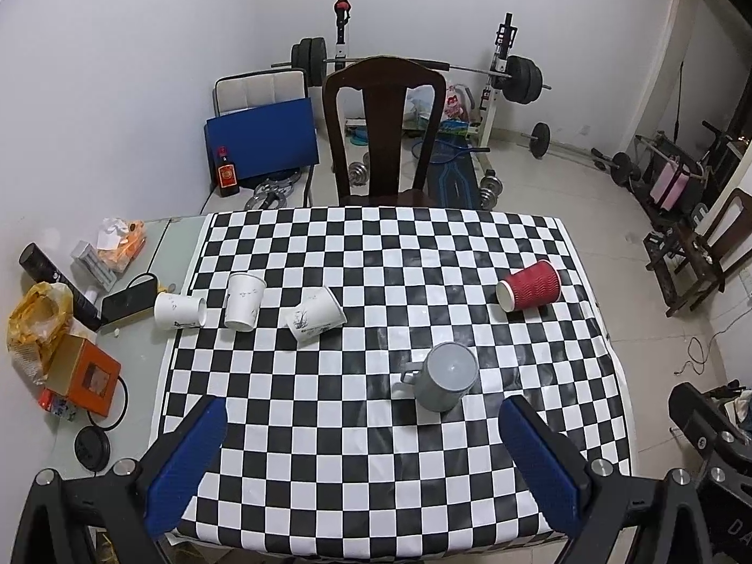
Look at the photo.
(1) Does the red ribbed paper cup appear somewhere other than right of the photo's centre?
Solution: No
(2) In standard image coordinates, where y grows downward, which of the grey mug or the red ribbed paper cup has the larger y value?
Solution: The grey mug
